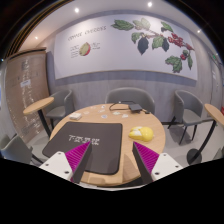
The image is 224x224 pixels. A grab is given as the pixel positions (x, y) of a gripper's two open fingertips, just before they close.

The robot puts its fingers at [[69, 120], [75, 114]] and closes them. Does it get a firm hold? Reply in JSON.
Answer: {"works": true}

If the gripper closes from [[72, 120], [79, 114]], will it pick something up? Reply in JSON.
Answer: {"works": true}

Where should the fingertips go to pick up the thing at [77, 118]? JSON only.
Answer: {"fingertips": [[74, 121], [81, 115]]}

